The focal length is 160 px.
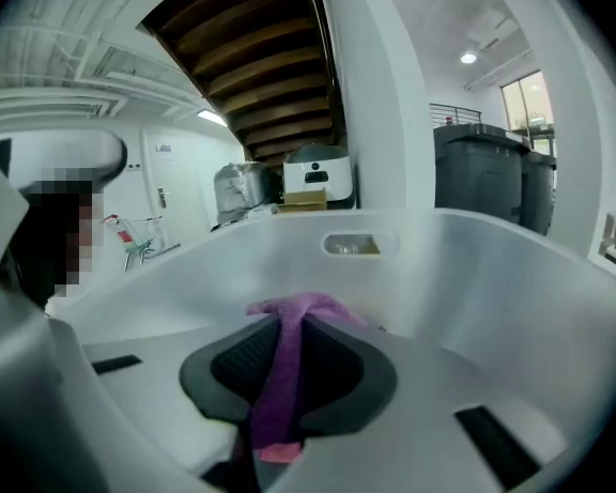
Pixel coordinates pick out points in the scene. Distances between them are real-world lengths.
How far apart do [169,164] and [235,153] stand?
2069mm

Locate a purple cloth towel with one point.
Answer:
(281,367)

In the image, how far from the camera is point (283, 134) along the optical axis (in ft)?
5.686

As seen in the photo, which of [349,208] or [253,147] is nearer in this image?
[349,208]

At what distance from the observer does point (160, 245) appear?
74.31 inches

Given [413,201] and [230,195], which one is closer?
[413,201]

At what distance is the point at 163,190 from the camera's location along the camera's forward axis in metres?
1.850

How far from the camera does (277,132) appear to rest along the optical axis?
1728 millimetres

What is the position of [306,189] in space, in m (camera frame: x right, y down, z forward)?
(-0.008, -0.402, 1.104)

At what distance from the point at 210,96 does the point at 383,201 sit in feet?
6.308

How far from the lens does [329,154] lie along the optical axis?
1.021 metres

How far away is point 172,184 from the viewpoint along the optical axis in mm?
2003

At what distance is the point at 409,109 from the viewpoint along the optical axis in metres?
0.320

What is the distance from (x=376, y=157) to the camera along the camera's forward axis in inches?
25.89

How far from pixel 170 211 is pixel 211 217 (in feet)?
3.142

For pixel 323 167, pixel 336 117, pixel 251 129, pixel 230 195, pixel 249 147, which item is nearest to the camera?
pixel 323 167

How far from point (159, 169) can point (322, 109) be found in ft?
8.122

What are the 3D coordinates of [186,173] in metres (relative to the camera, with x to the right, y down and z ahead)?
(-2.148, -1.279, 2.255)
